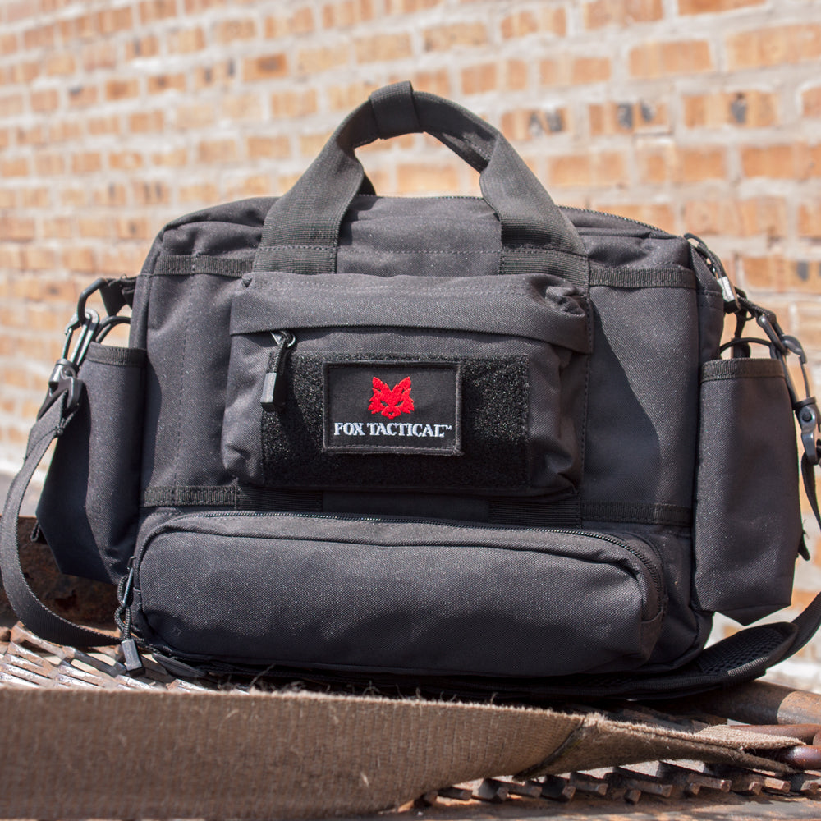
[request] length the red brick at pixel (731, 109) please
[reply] Approximately 19 centimeters.
